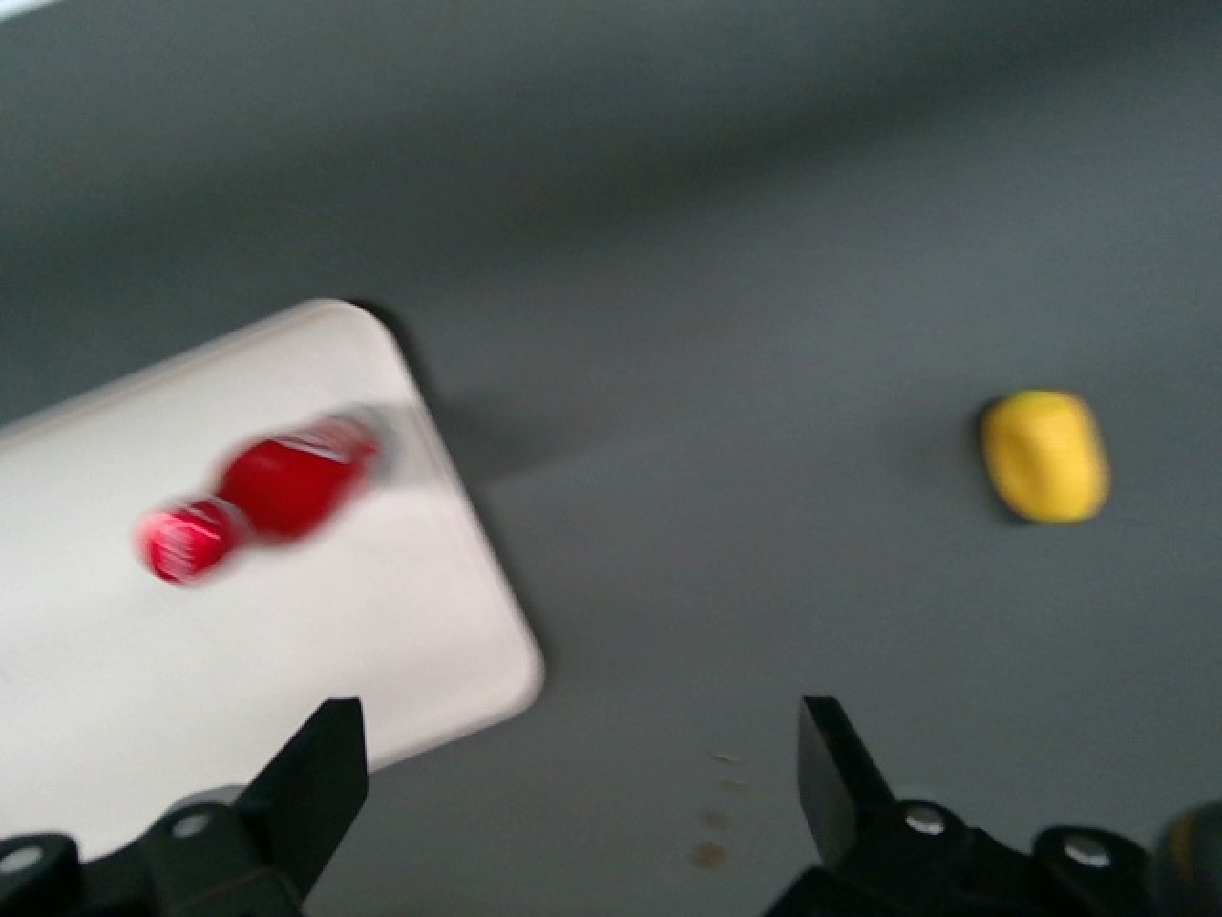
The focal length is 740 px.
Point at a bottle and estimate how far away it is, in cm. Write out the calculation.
Location: (291, 478)
Edge pixels: (244, 448), (280, 540)
Size in pixels = √((280 - 244)² + (540 - 448)²) = 99 px
Actual size ≈ 4.1 cm
Distance from the camera = focal length × actual size / size in pixels = 740 × 4.1 / 99 = 30.6 cm
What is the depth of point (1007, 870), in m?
0.093
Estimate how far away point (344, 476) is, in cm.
34.0
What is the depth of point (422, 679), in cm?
45.0
